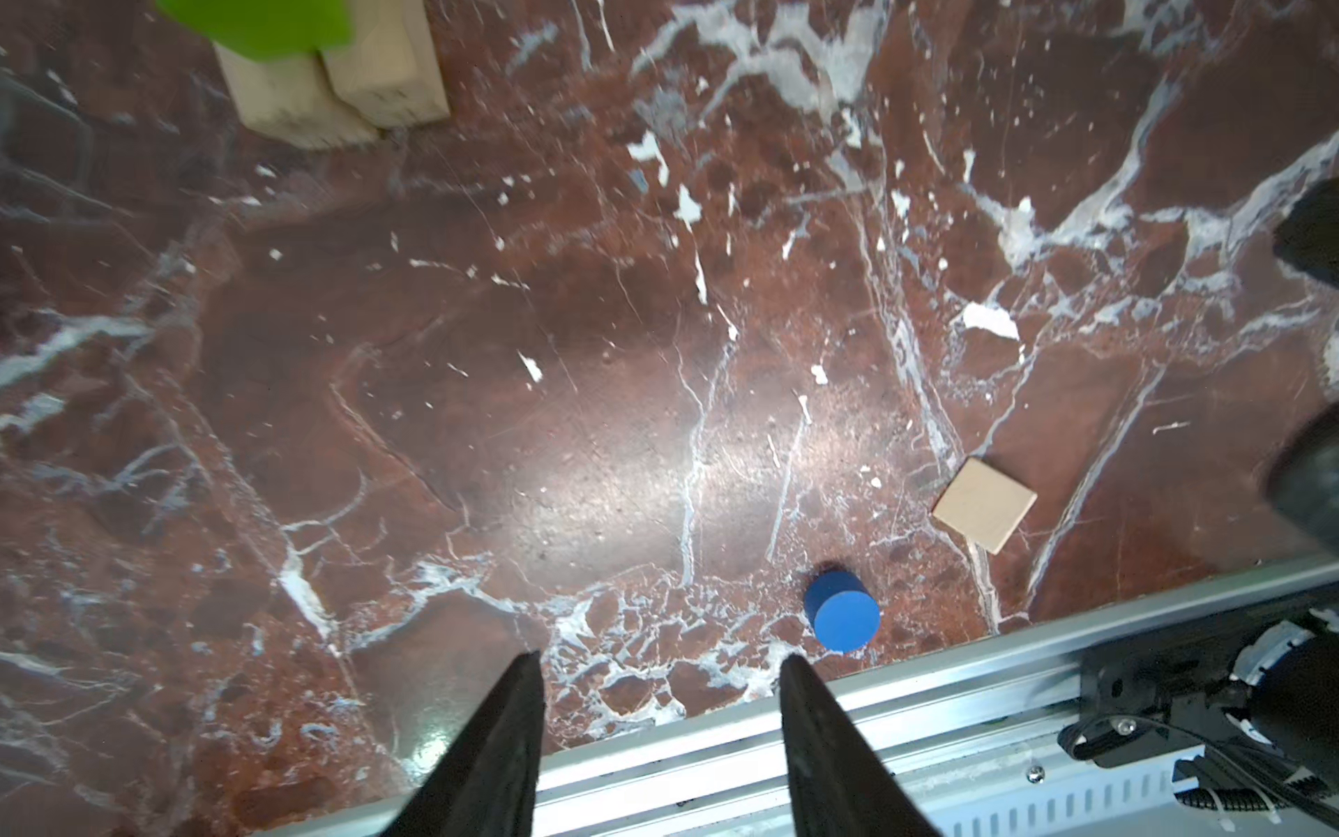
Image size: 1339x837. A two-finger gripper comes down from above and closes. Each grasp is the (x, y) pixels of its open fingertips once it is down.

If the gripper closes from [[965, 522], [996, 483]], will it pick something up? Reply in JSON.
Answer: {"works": false, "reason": "too_narrow"}

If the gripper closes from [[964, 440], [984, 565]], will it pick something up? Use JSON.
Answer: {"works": false, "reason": "slips"}

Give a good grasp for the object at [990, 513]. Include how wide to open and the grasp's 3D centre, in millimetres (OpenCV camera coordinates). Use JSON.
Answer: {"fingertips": [[944, 553], [1018, 450]], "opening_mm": 54, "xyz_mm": [142, 36, 213]}

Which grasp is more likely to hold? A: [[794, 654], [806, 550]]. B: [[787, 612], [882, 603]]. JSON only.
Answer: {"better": "B", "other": "slips"}

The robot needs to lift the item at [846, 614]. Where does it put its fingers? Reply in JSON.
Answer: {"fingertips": [[789, 633], [884, 573]]}

